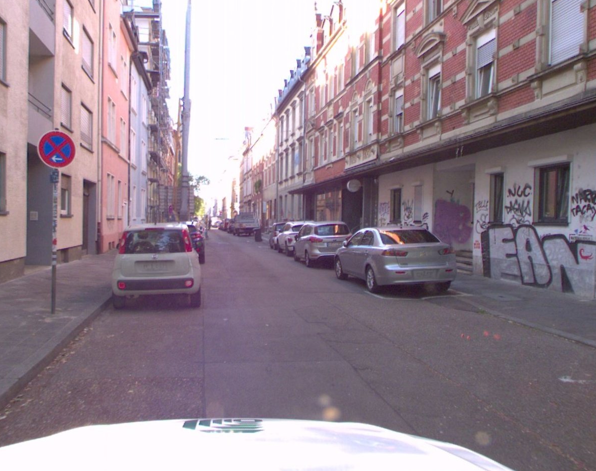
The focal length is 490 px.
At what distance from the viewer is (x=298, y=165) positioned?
39.2 m

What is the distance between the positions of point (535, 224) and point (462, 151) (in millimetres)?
3180

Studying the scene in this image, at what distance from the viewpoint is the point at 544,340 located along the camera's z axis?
24.4 ft

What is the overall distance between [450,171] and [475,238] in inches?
129

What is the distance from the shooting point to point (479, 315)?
9.26 metres

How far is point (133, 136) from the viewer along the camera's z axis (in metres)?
29.7

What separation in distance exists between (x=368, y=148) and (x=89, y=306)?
57.4ft

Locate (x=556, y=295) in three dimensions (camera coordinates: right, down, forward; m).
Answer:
(5.16, 1.22, 11.16)

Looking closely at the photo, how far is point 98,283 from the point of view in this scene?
1055cm

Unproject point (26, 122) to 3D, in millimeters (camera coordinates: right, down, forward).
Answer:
(-6566, -2690, 10792)

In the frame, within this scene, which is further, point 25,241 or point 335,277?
point 335,277

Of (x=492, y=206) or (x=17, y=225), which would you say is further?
(x=492, y=206)

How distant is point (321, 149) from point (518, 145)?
20051mm

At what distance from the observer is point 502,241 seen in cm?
1358

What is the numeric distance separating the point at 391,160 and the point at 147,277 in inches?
443

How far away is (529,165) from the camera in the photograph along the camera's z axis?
12.4 metres

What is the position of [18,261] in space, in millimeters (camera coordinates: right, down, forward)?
(-6668, 606, 10623)

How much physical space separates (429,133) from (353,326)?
11644mm

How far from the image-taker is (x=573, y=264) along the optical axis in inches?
443

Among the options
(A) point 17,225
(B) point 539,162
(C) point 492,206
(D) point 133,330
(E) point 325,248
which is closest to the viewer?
(D) point 133,330

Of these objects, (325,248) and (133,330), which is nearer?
(133,330)

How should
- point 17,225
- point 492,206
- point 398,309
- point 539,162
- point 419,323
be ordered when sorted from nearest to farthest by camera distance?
1. point 419,323
2. point 398,309
3. point 17,225
4. point 539,162
5. point 492,206

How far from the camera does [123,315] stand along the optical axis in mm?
7826
